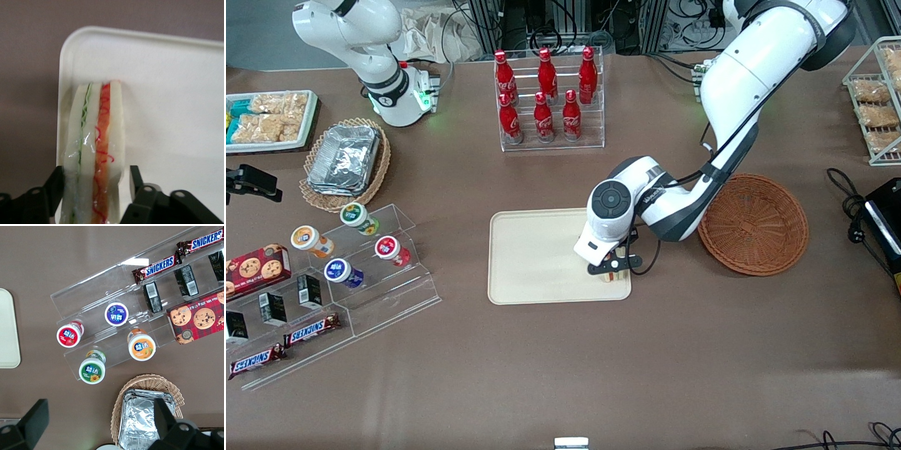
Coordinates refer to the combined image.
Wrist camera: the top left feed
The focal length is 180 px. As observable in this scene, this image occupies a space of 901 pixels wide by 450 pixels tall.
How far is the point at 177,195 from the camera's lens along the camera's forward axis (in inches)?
4.12

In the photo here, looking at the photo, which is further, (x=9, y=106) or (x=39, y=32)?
(x=9, y=106)

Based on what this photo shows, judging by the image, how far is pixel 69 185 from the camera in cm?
14.5

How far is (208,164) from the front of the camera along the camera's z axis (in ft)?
0.705

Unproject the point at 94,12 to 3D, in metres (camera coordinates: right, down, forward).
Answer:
(-0.018, -0.106, 0.193)

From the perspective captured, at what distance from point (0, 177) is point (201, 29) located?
308mm

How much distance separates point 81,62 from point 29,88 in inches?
2.79

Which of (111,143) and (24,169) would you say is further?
(24,169)

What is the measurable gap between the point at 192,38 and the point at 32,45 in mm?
176

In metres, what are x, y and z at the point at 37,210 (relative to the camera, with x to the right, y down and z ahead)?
(-0.037, 0.048, 0.089)

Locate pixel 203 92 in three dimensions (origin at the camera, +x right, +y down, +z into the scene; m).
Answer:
(0.102, -0.022, 0.197)

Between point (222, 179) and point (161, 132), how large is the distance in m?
0.100

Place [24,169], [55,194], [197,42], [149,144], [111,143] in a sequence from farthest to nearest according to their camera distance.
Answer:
[24,169]
[149,144]
[197,42]
[111,143]
[55,194]

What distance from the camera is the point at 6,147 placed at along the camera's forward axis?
0.239 meters

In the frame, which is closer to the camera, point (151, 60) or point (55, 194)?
point (55, 194)

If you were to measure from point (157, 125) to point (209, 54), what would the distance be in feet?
0.310

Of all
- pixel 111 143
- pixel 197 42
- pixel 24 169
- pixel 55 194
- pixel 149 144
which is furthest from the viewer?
pixel 24 169

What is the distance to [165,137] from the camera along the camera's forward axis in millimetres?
213

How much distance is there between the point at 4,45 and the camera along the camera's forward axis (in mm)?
211

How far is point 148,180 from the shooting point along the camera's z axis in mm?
227

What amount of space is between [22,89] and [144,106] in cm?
14.6

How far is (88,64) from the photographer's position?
0.667 ft

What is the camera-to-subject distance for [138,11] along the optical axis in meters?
0.188
